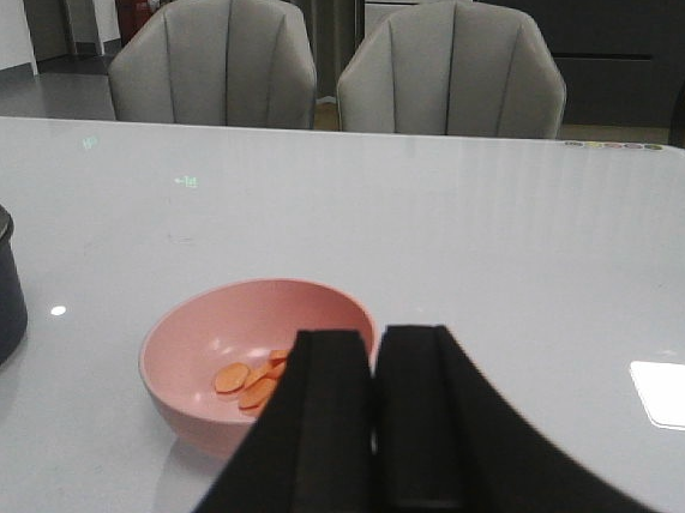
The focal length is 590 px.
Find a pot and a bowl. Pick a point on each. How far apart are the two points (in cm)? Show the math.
Pot: at (0, 297), depth ≈ 39.1 cm
Bowl: at (235, 321), depth ≈ 38.7 cm
Difference across the image ≈ 15.6 cm
Depth difference = 39.1 - 38.7 = 0.4 cm
Straight-line distance = sqrt(difference across the image^2 + depth difference^2) = sqrt(15.6^2 + 0.4^2) = 15.6 cm
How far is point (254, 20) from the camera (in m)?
1.288
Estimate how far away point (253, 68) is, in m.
1.292
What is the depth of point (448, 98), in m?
1.242
